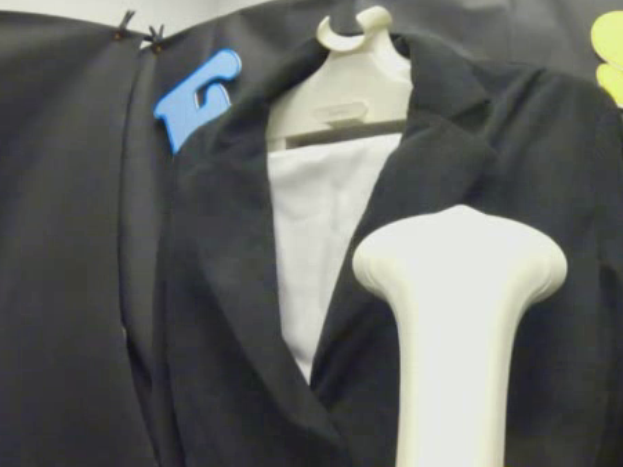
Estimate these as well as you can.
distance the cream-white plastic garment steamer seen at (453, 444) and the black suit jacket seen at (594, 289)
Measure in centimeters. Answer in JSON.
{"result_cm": 17.9}
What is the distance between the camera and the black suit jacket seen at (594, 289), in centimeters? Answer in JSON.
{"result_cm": 22.2}
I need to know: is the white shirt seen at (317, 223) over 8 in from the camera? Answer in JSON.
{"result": true}
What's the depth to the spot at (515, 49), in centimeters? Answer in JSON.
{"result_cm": 65.8}
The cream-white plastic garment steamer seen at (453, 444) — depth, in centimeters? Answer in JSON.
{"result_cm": 10.3}
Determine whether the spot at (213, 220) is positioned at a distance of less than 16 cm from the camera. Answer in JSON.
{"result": false}
